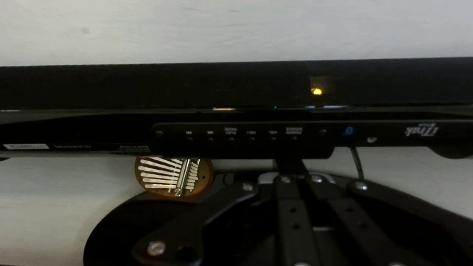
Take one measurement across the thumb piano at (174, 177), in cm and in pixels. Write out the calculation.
Actual size ≈ 6.8 cm
Edge pixels: (135, 175), (213, 179)
Apparent size = sqrt((213 - 135)^2 + (179 - 175)^2) = 78 px
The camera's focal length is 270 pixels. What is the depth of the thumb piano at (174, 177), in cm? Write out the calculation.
Depth = focal length * actual size / apparent size = 270 * 6.8 / 78 = 23.5 cm
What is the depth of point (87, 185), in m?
0.274
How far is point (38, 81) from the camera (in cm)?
19.8
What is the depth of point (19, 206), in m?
0.284
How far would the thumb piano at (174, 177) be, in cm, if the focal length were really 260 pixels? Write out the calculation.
Depth = focal length * actual size / apparent size = 260 * 6.8 / 78 = 22.7 cm
